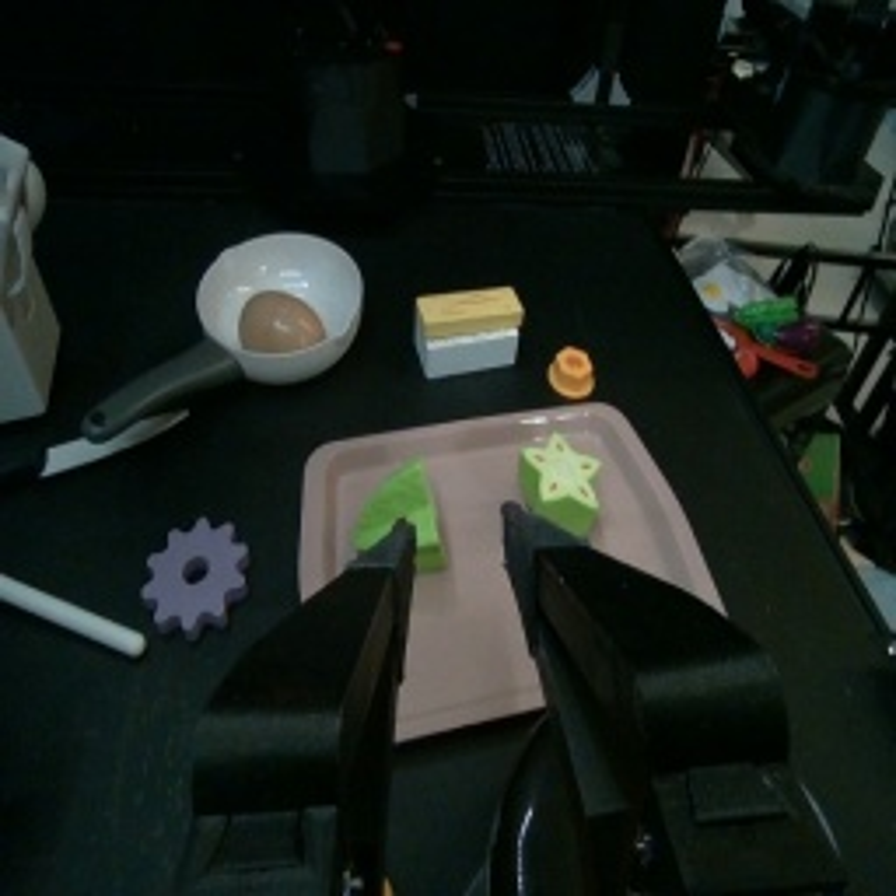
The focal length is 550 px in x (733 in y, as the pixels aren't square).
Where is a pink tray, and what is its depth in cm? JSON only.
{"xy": [467, 659], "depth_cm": 28.6}
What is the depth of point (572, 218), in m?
0.54
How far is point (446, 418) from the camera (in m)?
0.38
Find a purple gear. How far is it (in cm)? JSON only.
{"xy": [194, 582], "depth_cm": 30.4}
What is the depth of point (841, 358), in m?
0.73
